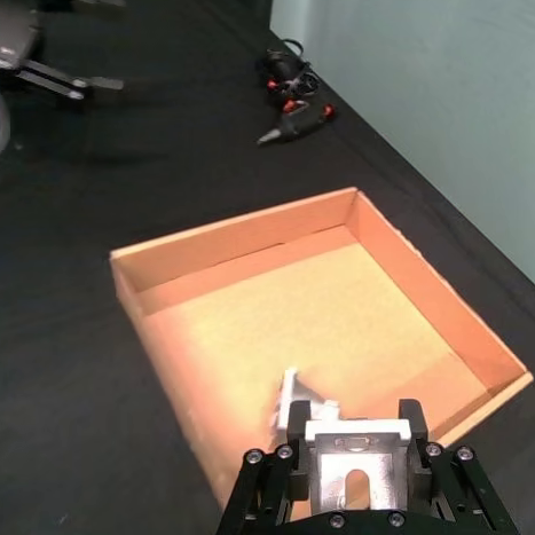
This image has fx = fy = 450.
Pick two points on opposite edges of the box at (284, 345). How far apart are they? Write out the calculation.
Real size ≈ 21.2 cm
Endpoints: (161, 378), (461, 298)
Size in pixels = sqrt((461 - 161)^2 + (378 - 298)^2) = 310 px
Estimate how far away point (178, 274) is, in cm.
32.3
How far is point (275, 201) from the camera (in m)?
0.412
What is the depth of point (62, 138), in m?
0.393
